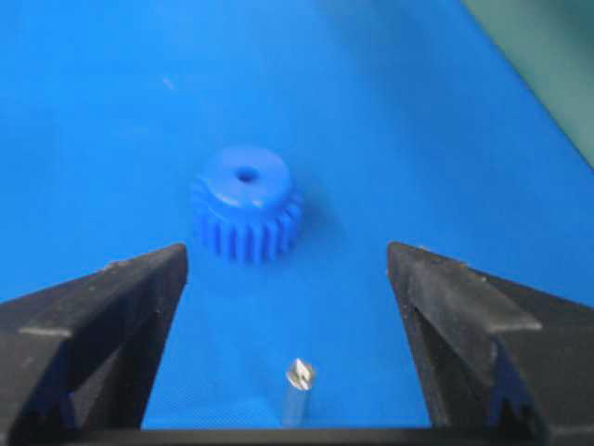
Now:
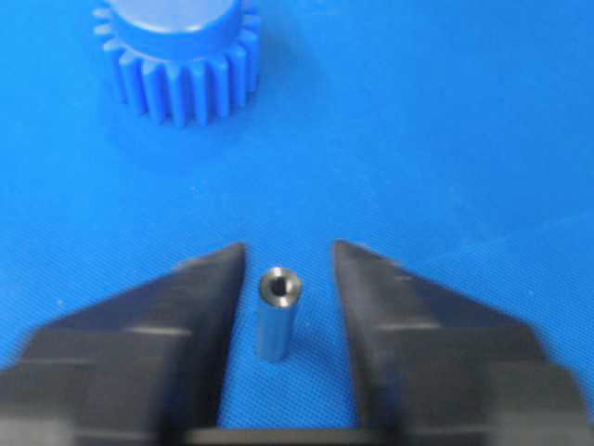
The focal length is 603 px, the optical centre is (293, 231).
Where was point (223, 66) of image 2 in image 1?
[274, 227]
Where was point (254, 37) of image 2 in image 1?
[299, 210]
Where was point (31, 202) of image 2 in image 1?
hidden
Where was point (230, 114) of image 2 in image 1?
[278, 258]
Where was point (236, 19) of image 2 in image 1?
[286, 196]
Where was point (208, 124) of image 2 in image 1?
[262, 263]
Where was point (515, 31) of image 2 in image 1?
[491, 207]
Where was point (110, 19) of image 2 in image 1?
[205, 193]
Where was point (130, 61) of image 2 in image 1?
[214, 221]
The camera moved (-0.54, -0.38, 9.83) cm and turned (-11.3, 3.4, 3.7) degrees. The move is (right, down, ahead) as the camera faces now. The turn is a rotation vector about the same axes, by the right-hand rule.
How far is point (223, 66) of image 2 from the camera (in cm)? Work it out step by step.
In image 1: (274, 227)
Lens distortion: small
With the camera's turn undone = (274, 227) rotated by (11.3, -3.4, -3.7) degrees = (233, 109)
Disparity in y = 109 − 66 = 43 px
Pixels from centre = 109 − 231 = -122 px
Depth = (focal length × move down − pixels from centre × move ahead) ÷ disparity = (603 × (-0.38) − (-122) × 9.83) ÷ 43 = (-229.14 − (-1199.26)) ÷ 43 = 970.12 ÷ 43 = 22.6 cm
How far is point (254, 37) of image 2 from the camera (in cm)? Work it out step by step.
In image 1: (299, 210)
Lens distortion: small
With the camera's turn undone = (299, 210) rotated by (11.3, -3.4, -3.7) degrees = (257, 89)
Disparity in y = 89 − 37 = 52 px
Pixels from centre = 89 − 231 = -142 px
Depth = (focal length × move down − pixels from centre × move ahead) ÷ disparity = (603 × (-0.38) − (-142) × 9.83) ÷ 52 = (-229.14 − (-1395.86)) ÷ 52 = 1166.72 ÷ 52 = 22.4 cm
